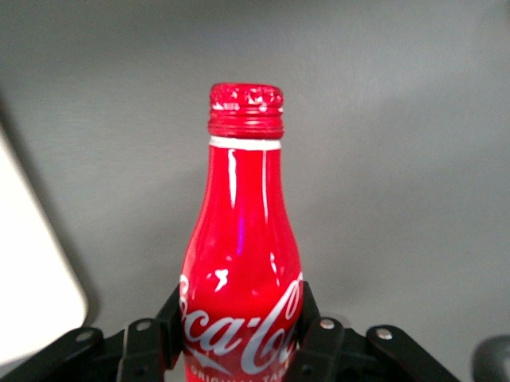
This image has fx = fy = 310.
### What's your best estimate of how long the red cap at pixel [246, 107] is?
26 mm

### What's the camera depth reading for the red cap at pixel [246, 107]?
103 mm

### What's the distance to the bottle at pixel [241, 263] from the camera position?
105 mm

